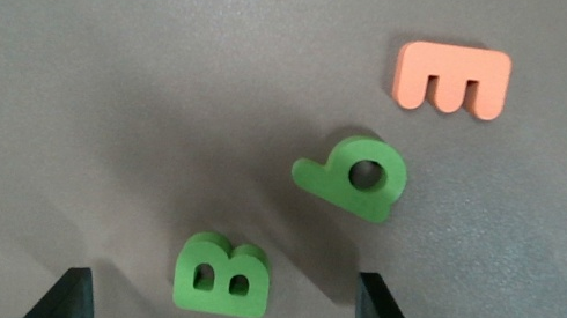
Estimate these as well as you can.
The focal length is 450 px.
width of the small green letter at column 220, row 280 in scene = 1.2 inches.
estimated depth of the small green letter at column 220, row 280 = 5.8 inches.
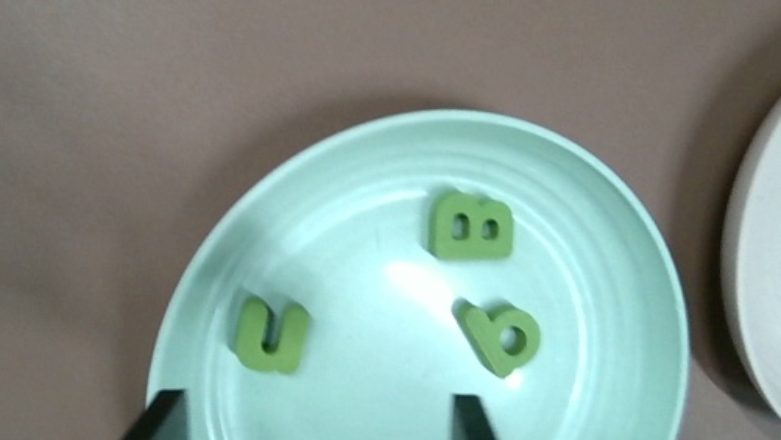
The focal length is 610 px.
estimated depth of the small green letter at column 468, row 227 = 8.7 inches.
